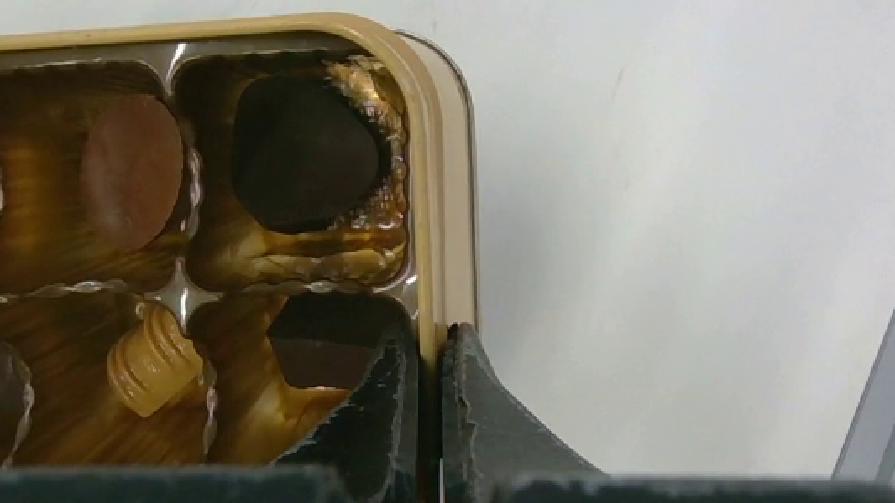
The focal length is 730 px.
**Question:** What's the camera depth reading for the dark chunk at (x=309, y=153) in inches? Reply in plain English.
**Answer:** I'd estimate 6.1 inches.

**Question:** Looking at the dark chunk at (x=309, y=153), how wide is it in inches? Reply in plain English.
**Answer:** 1.3 inches or so.

